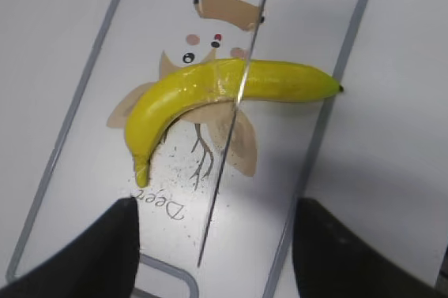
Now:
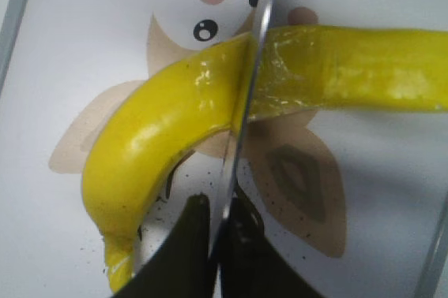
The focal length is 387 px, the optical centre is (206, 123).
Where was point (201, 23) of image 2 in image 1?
[187, 54]
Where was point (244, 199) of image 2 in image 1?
[203, 144]
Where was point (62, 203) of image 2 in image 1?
[111, 142]
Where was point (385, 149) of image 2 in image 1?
[278, 120]
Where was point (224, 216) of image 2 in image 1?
on the gripper
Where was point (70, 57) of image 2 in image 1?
[121, 70]
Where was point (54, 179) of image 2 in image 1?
[109, 130]
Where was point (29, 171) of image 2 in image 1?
[97, 125]
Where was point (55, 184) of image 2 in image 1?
[109, 133]
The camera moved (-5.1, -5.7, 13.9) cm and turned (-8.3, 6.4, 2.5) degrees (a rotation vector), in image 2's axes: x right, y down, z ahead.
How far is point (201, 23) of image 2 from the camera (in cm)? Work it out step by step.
Match in image 1: (187, 54)
Lens distortion: small
Corrected for the turn = (187, 54) rotated by (8.3, -6.4, -2.5) degrees = (137, -5)
Parallax in x = 137 - 201 = -64 px
Pixels from centre = 137 - 206 = -69 px
Depth = (focal length · move right - pixels from centre · move ahead) / parallax = (387 · (-5.1) - (-69) · 13.9) / (-64) = (-1973.7 - (-959.1)) / (-64) = -1014.6 / (-64) = 15.9 cm
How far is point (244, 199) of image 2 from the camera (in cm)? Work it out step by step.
Match in image 1: (203, 144)
Lens distortion: small
Corrected for the turn = (203, 144) rotated by (8.3, -6.4, -2.5) degrees = (159, 89)
Parallax in y = 89 - 199 = -110 px
Pixels from centre = 89 - 123 = -34 px
Depth = (focal length · move down - pixels from centre · move ahead) / parallax = (387 · (-5.7) - (-34) · 13.9) / (-110) = (-2205.9 - (-472.6)) / (-110) = -1733.3 / (-110) = 15.8 cm
